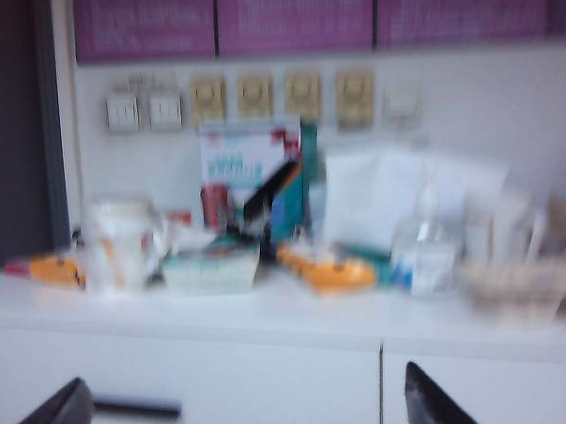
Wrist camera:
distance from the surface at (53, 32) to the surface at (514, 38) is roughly 1.144 m
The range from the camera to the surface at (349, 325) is 0.444 m.
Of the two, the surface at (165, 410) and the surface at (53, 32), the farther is the surface at (53, 32).
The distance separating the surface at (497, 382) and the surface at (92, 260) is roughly 0.486 m.
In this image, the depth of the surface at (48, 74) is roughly 1.152 m.
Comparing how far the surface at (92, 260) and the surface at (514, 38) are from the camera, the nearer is the surface at (92, 260).
